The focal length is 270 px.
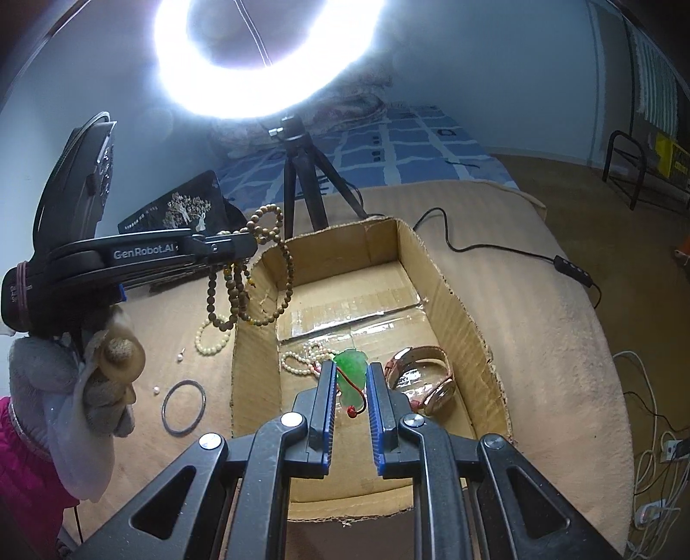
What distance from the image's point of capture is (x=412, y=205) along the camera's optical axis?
40.1 centimetres

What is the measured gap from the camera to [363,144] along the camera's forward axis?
2.352ft

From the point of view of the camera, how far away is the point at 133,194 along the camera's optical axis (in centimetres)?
58.2

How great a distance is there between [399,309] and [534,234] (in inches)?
9.75

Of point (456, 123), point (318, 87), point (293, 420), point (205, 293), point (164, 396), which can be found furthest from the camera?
point (456, 123)

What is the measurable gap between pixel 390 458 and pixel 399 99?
5.158 ft

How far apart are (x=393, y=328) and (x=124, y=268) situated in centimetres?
22.6

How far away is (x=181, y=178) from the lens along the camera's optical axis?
2.558 ft

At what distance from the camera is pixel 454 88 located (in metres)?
1.013

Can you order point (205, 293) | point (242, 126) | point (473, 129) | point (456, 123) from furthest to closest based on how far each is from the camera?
1. point (473, 129)
2. point (242, 126)
3. point (456, 123)
4. point (205, 293)

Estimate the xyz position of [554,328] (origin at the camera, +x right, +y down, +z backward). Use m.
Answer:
(0.216, 0.031, -0.213)

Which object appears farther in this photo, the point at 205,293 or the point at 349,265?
the point at 205,293

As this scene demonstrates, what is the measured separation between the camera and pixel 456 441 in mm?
70

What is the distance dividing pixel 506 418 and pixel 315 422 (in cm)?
11.8

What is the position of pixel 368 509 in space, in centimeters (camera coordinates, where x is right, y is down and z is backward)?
(1.2, 11.9, -11.5)

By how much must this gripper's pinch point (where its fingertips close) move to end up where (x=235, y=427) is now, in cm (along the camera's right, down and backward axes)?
(-7.9, 5.3, -2.9)

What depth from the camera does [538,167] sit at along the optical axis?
3.646 ft

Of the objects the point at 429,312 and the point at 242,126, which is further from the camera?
the point at 242,126

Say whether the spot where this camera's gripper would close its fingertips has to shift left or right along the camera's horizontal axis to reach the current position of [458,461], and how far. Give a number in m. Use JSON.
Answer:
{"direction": "right", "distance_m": 0.031}

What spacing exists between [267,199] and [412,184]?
33.1 centimetres

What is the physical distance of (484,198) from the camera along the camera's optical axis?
38.5cm

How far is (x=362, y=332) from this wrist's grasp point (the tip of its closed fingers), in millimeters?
131

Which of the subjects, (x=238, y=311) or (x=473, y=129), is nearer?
(x=238, y=311)

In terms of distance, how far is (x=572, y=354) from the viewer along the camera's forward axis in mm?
189

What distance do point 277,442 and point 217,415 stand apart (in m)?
0.219

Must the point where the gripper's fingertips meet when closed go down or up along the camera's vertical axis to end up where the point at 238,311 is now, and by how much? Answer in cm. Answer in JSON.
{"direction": "up", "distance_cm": 2.6}

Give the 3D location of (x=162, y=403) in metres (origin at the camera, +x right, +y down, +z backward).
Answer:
(-0.230, 0.130, -0.252)
